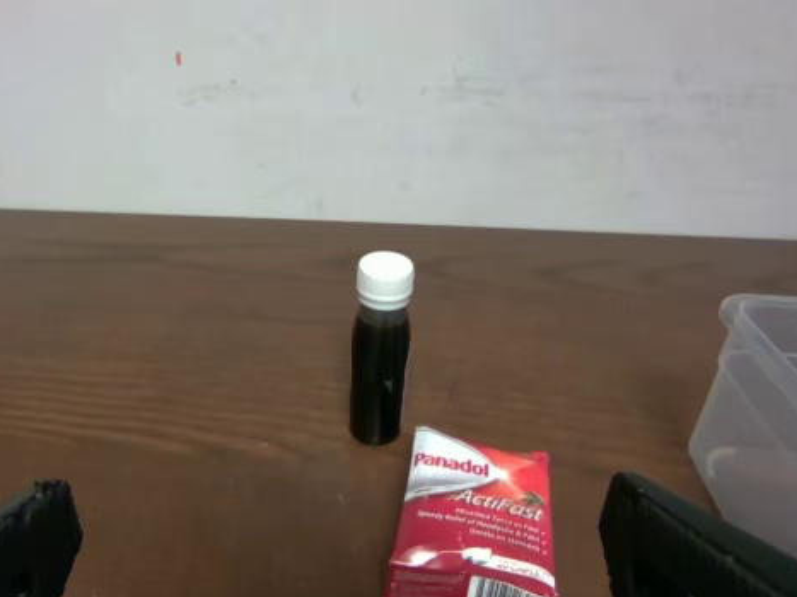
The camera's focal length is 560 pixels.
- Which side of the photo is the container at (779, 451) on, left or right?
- right
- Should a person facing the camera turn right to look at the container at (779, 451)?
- no
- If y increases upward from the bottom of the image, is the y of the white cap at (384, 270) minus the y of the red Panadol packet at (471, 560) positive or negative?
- positive
